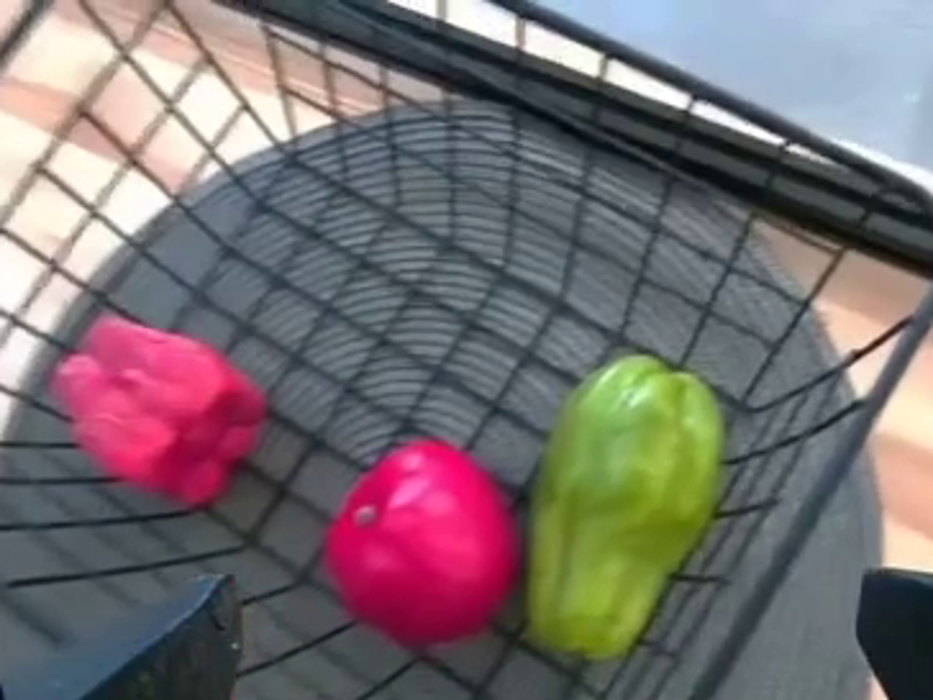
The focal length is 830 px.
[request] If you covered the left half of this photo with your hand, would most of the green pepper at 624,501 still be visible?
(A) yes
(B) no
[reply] A
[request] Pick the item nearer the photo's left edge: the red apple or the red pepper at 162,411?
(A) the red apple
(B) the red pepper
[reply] B
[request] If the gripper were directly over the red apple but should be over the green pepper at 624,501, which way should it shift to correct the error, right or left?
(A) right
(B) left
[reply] A
